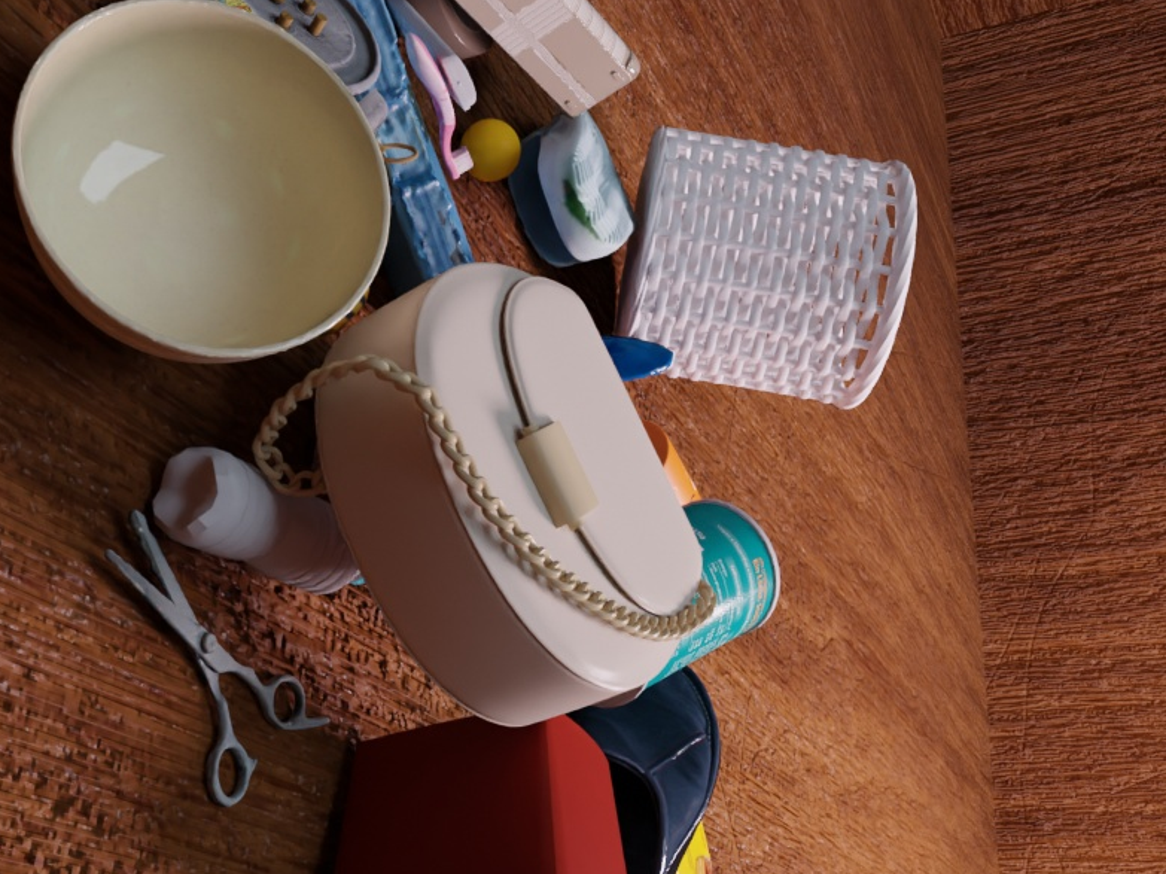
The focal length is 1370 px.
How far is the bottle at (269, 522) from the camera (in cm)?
63.8
